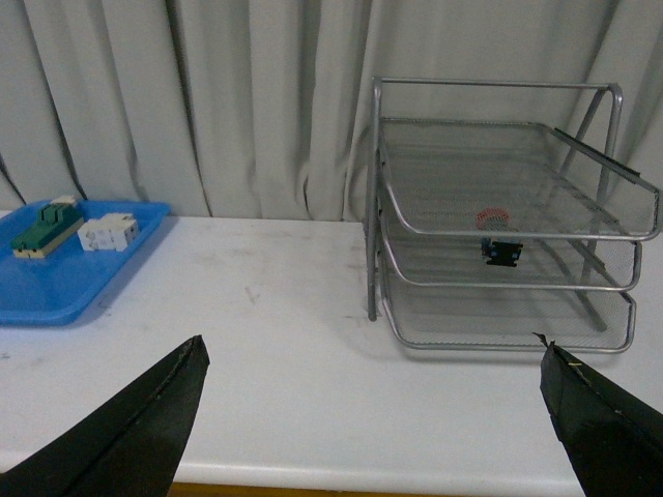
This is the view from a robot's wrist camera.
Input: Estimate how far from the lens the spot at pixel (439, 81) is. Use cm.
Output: 57.4 centimetres.
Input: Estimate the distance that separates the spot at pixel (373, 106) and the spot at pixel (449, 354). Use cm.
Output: 30.4 centimetres.
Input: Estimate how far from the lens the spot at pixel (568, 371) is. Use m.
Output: 0.089 metres.
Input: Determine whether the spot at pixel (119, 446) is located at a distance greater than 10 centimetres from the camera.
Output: No.
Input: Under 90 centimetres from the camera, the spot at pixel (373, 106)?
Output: Yes.
